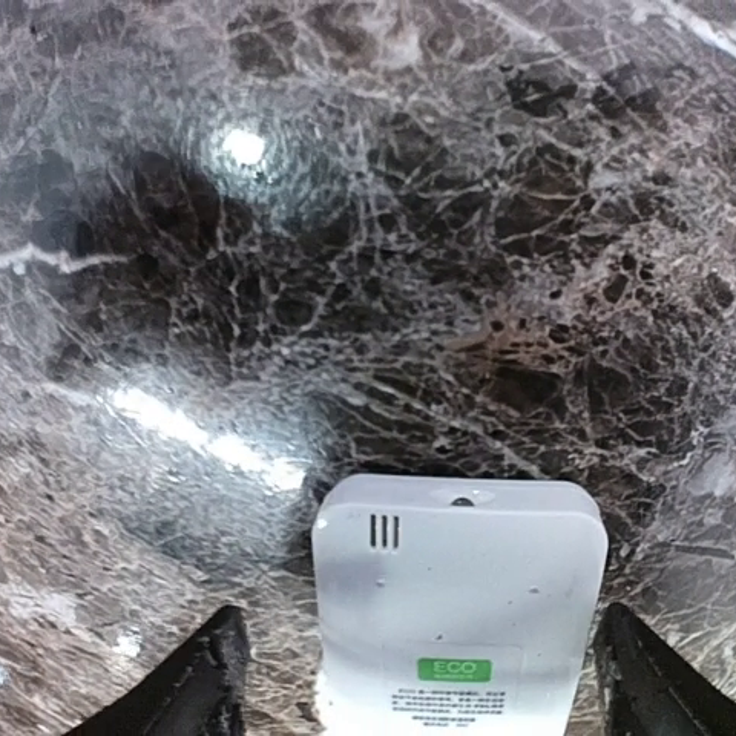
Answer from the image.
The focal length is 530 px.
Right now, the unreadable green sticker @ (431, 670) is 1.0 cm from the gripper tips.
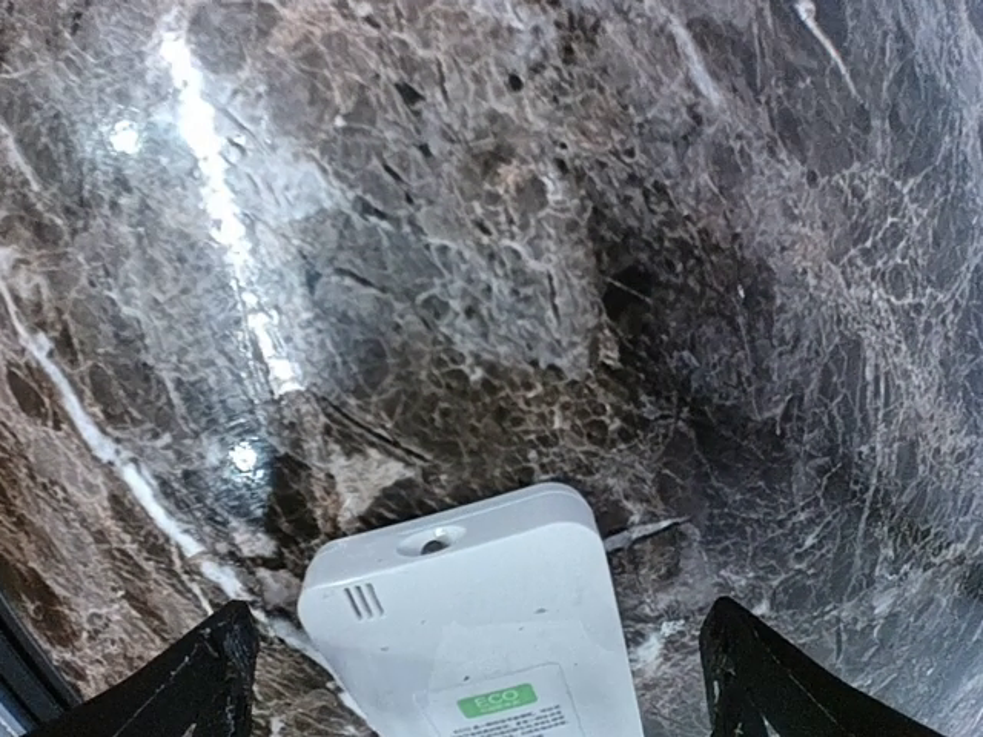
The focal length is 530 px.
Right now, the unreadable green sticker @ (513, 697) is 1.4 cm from the gripper tips.
